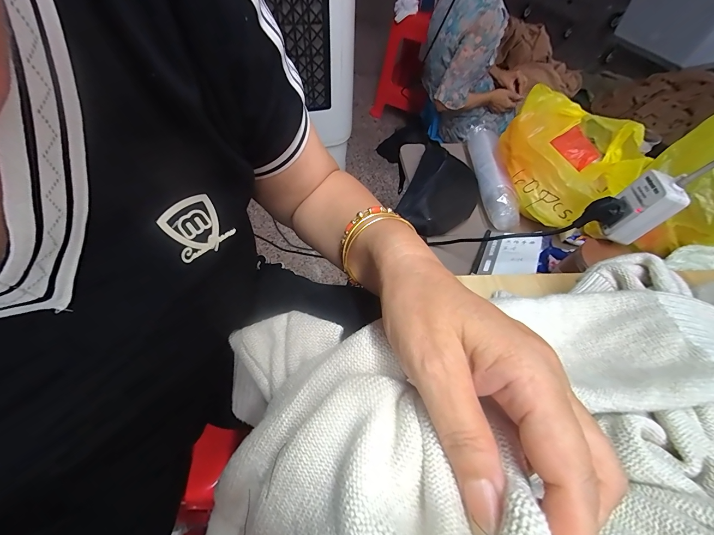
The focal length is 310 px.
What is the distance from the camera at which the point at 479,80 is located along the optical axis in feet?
3.696

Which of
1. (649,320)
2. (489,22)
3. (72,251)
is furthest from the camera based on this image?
(489,22)

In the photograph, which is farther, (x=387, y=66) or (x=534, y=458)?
(x=387, y=66)

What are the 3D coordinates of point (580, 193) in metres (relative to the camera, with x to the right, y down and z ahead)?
(0.381, -0.126, 0.527)

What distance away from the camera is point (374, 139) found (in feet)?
5.413

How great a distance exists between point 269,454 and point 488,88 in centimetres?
136.9

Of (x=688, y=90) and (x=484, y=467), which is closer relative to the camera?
(x=484, y=467)

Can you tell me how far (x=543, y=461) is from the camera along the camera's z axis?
10.7 centimetres

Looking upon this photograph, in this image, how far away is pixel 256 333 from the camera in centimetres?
25.3

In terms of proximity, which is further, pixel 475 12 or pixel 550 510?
pixel 475 12

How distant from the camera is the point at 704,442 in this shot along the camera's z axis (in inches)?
6.67

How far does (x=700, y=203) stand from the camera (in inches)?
16.95

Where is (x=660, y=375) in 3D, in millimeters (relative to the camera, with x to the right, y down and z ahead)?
(190, 68, 193)

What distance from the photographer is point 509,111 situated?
1162 mm

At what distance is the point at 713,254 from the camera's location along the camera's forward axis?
440 millimetres

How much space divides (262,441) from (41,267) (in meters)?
0.142

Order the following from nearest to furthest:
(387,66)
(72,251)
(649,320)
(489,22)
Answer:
(72,251) < (649,320) < (489,22) < (387,66)

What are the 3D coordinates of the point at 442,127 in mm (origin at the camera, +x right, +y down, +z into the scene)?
(344, -565, 1247)

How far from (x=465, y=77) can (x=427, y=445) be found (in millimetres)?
1136

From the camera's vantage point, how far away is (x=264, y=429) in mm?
182

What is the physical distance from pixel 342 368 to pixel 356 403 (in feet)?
0.088

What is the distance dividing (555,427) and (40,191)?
0.720 ft

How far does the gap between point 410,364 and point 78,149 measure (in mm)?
176
